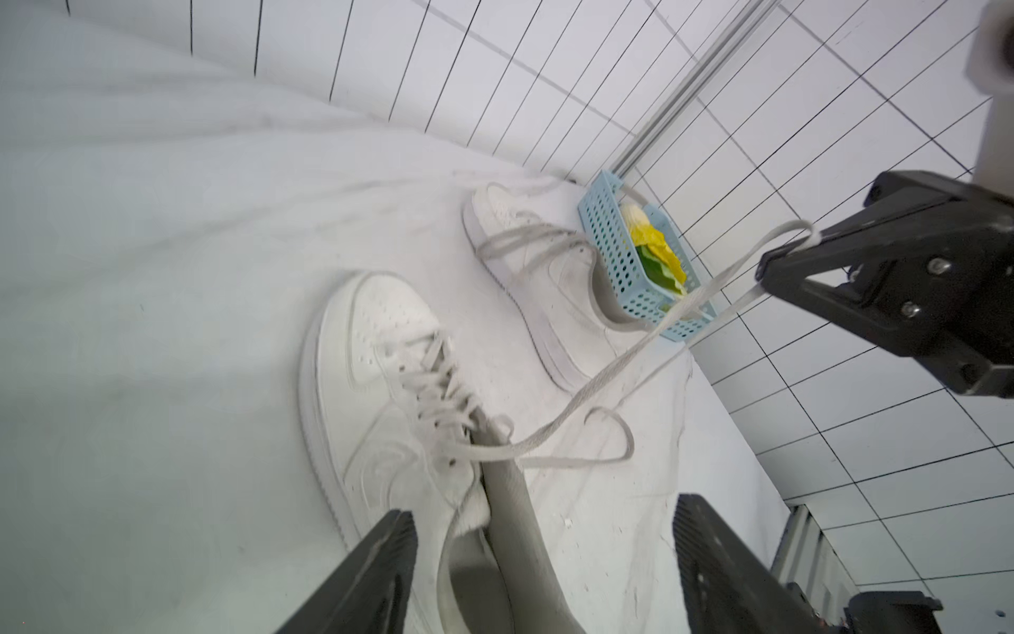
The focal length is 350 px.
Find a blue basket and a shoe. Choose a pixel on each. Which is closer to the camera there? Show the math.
Blue basket: at (646, 300), depth ≈ 52.5 cm
Shoe: at (540, 258), depth ≈ 38.0 cm
Comparison: 38.0 < 52.5
Answer: shoe
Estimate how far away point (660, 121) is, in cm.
72.0
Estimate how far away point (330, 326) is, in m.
0.236
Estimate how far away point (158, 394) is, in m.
0.200
